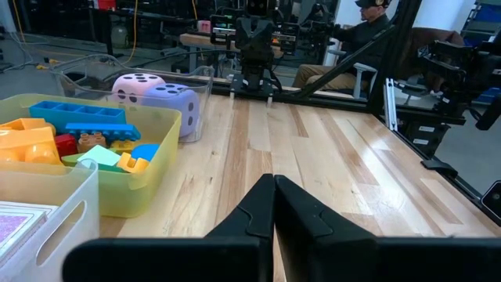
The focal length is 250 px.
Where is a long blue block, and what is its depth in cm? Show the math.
Position in the image: (59, 113)
Edges: (30, 114), (115, 123)
Size in the image = √((115 - 30)² + (123 - 114)²) = 85 px
True size ≈ 12.1 cm
Distance from the camera = focal length · true size / size in the image = 250 · 12.1 / 85 = 35.6 cm
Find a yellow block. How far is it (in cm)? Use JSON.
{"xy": [135, 165], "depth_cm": 30.4}
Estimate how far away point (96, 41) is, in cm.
422.1
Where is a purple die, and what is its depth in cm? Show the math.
Position in the image: (178, 98)
Edges: (154, 85), (196, 122)
Size in the image = √((196 - 154)² + (122 - 85)²) = 56 px
True size ≈ 9.7 cm
Distance from the camera = focal length · true size / size in the image = 250 · 9.7 / 56 = 43.3 cm
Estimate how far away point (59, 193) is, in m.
0.244
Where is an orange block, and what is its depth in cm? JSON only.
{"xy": [27, 145], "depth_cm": 28.0}
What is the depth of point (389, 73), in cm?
69.0
